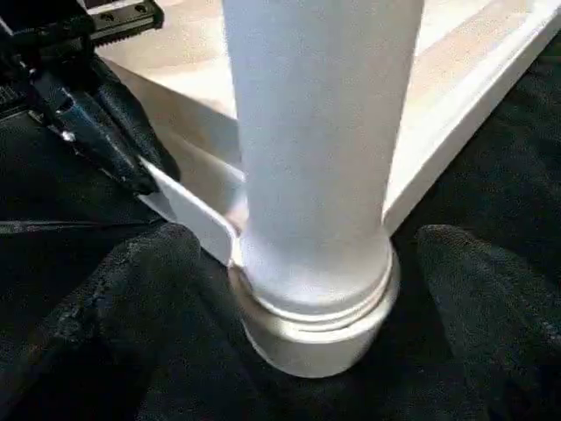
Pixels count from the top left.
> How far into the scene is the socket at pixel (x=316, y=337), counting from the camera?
11.5 cm.
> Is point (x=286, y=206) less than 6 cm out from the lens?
Nope.
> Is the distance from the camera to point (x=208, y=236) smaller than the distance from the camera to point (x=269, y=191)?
Nope.
